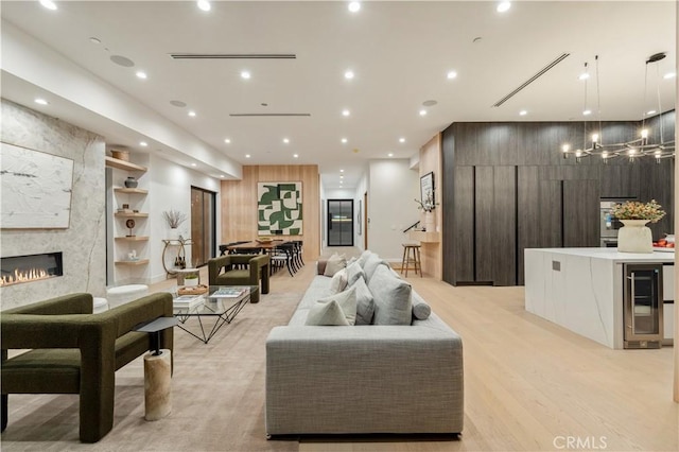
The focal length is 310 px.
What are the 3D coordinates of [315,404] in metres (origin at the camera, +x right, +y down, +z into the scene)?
(-0.14, 1.01, 1.76)

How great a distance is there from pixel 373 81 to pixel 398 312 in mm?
3411

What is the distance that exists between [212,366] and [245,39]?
329cm

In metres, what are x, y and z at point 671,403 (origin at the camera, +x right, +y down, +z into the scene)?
(2.30, 1.23, 2.16)

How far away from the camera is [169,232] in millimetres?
7488

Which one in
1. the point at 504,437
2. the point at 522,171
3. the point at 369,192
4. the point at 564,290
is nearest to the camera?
the point at 504,437

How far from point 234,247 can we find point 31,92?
390 cm

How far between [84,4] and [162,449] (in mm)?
3647

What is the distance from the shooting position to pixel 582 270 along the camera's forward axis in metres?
3.43

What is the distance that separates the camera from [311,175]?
10.5m

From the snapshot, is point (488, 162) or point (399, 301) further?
point (488, 162)

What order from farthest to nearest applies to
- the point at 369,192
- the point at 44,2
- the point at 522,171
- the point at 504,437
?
1. the point at 369,192
2. the point at 522,171
3. the point at 44,2
4. the point at 504,437

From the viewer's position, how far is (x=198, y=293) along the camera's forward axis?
12.4ft

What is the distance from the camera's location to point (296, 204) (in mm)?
10477

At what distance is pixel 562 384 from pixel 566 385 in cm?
2

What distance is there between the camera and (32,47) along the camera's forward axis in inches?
128

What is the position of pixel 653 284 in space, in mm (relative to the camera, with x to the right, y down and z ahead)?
(3148, 591, 3119)

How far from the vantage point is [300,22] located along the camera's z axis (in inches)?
119

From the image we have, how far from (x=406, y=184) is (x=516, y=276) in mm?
4302

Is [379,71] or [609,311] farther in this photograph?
[379,71]

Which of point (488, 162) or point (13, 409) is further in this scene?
point (488, 162)

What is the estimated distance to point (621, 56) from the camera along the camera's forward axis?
3.76 meters

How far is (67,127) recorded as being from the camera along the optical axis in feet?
15.0
